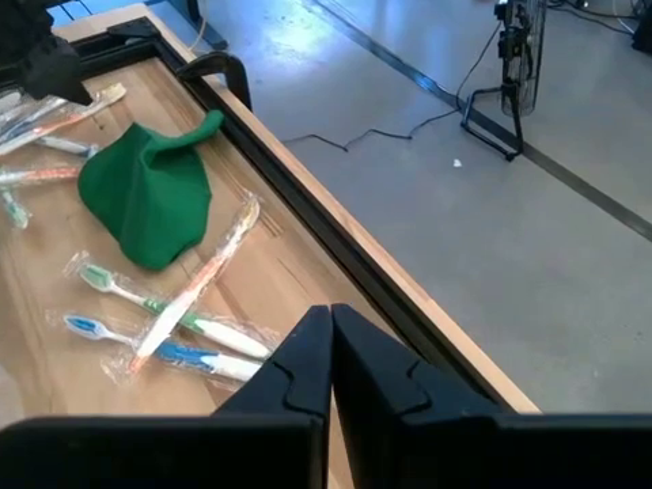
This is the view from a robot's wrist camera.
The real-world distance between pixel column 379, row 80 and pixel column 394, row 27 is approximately 0.58 meters.
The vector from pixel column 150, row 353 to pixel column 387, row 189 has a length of 1.45 meters.
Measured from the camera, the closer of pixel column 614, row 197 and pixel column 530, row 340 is pixel column 530, row 340.
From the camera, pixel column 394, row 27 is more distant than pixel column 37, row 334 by 2.18 meters.
